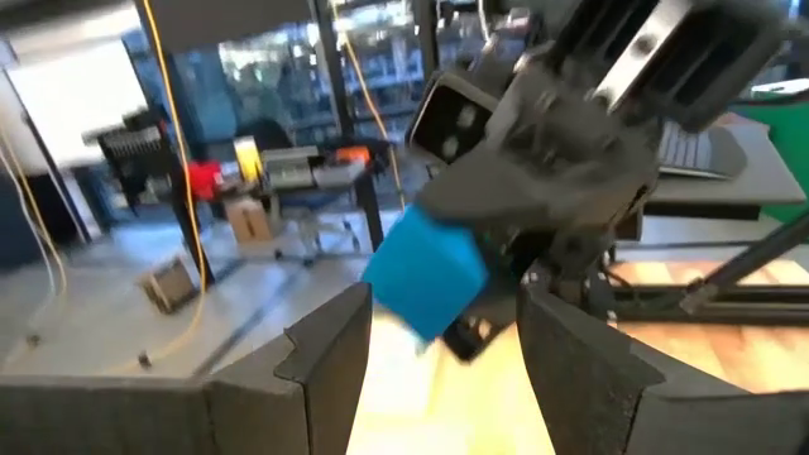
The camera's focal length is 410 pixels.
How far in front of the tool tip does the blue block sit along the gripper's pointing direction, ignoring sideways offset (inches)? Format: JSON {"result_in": 0.3}
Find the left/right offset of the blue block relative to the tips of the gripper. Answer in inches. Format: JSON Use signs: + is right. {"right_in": -0.2}
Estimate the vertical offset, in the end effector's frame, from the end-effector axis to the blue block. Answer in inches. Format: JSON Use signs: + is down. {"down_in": -0.2}
